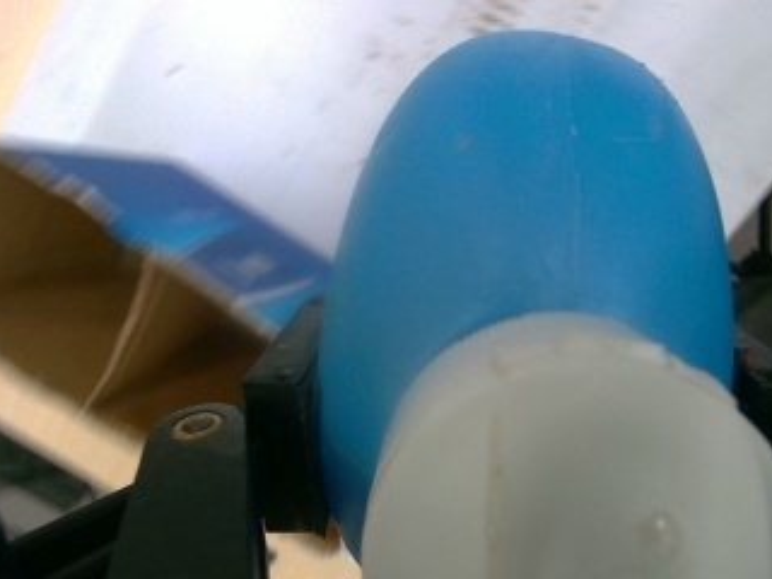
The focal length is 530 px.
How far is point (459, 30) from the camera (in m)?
0.373
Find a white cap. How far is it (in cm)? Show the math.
Position in the image: (577, 464)
Edges: (387, 446), (765, 446)
Size in the image = 765 - 387 = 378 px
Physical size ≈ 4.5 cm
Distance = focal length × physical size / size in the image = 530 × 4.5 / 378 = 6.3 cm
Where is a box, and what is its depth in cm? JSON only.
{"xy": [124, 285], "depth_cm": 38.9}
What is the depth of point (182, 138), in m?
0.400
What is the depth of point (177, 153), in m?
0.402
